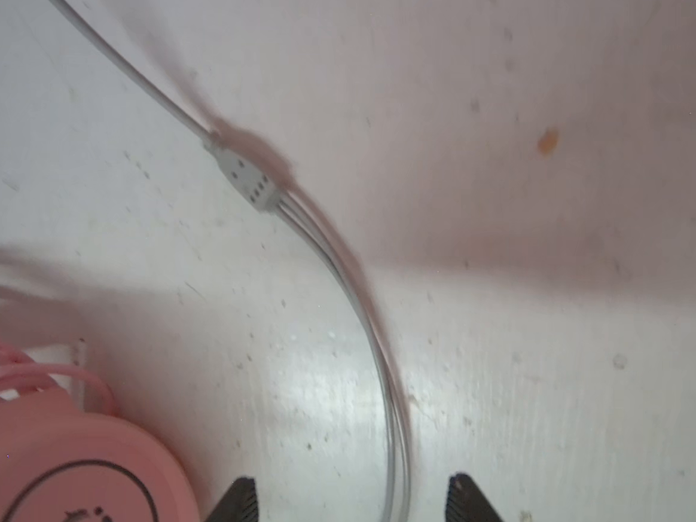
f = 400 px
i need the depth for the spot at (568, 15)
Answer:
Around 12.7 cm
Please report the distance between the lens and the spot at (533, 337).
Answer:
Around 14.6 cm
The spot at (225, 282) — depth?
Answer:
Around 17.0 cm
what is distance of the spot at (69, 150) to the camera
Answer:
Around 17.5 cm
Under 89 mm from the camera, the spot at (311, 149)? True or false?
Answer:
False
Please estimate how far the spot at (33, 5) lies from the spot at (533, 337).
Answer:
Around 23.3 cm
